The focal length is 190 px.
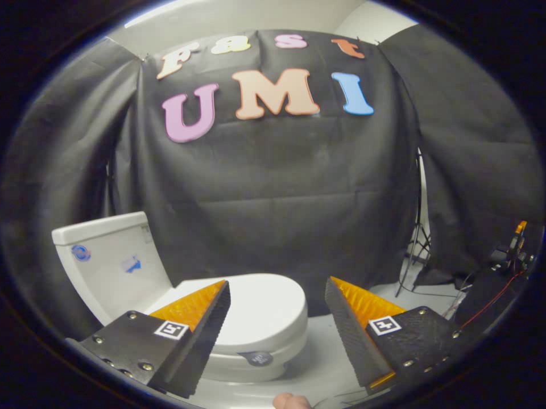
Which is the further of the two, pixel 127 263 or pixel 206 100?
pixel 206 100

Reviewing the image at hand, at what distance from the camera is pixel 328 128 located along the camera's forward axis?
748 millimetres

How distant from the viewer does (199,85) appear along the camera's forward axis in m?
0.749

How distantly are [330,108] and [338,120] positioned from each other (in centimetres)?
8.0

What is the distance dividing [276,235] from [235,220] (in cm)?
18.3

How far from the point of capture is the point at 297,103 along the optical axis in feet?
2.399

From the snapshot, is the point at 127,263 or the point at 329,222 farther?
the point at 329,222

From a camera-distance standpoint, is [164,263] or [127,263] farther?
[164,263]

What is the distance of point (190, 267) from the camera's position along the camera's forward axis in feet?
2.541

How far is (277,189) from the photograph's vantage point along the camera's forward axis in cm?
75.3

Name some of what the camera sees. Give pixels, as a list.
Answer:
- red wire (493, 301)
- small dark sticker (257, 358)

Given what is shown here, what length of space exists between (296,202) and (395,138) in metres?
0.608

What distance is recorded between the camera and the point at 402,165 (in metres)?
0.737

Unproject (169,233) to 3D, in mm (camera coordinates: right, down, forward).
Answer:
(-491, 150, 776)

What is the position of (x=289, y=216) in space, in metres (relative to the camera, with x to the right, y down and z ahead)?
(0.065, 0.056, 0.750)

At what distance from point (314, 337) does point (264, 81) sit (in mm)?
1332

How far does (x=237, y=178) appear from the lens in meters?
0.758

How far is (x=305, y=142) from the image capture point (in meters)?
0.751
